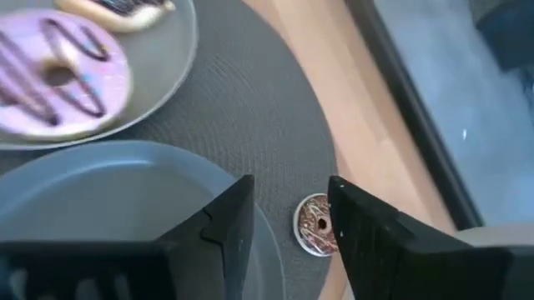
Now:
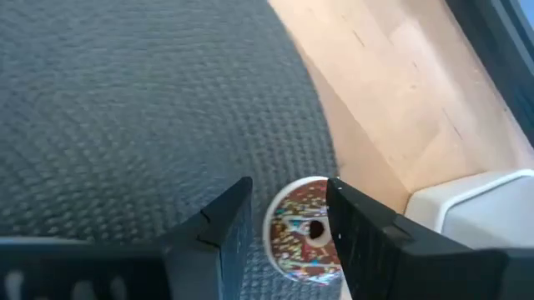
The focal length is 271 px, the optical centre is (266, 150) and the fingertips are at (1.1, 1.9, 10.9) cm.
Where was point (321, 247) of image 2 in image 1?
[325, 234]
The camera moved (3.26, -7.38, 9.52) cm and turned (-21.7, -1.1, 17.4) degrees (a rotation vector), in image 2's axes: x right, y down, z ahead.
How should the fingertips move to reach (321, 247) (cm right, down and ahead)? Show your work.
Match in image 1: (325, 234)
Lens distortion: small
Without the rotation = (325, 234) rotated by (21.7, 1.1, -17.4) degrees = (335, 109)
Disparity in y = 109 − 247 = -138 px
Pixels from centre = 109 − 150 = -41 px
Depth = (focal length × move down − pixels from centre × move ahead) / disparity = (271 × (-7.38) − (-41) × 9.52) / (-138) = (-1999.98 − (-390.32)) / (-138) = -1609.66 / (-138) = 11.7 cm
Right of the camera = (x − centre x) × depth / focal length = (321 − 266) × 11.7 / 271 = 2.4 cm
Down from the camera = (y − centre y) × depth / focal length = (247 − 150) × 11.7 / 271 = 4.2 cm
From the fingertips = (right, down, depth) − fingertips = (2.4, 4.2, 11.7) − (1.1, 1.9, 10.9) = (1.3, 2.3, 0.8) cm
Between the fingers? no
